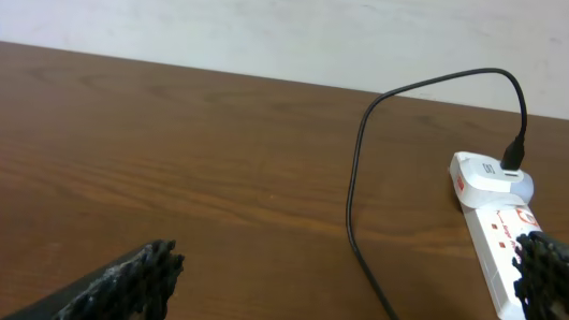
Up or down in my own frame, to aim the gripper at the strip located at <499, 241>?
The gripper should go down.
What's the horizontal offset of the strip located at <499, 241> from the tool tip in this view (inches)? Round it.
Best guess: 5 inches right.
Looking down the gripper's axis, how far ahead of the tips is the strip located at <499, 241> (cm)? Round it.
17 centimetres or so.
